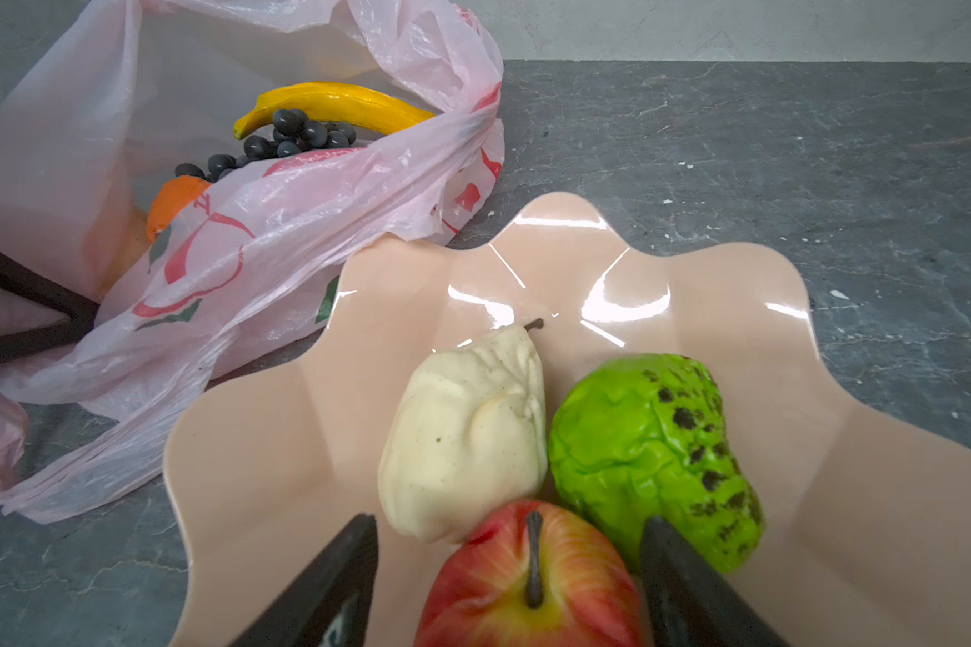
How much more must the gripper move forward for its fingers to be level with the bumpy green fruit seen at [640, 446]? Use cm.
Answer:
2.3 centimeters
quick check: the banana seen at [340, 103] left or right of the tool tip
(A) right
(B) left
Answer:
(B)
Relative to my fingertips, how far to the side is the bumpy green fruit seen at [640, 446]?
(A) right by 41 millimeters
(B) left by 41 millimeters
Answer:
(A)
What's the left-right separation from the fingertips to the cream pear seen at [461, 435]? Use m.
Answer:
left by 0.015 meters
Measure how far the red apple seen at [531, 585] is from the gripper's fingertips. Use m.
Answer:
0.016 meters
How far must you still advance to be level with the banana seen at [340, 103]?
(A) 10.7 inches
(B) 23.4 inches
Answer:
(A)
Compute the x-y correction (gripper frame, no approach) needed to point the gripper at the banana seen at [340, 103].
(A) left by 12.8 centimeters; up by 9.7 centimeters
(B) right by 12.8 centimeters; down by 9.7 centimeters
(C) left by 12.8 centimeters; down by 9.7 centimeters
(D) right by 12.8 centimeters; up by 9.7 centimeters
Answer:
(A)
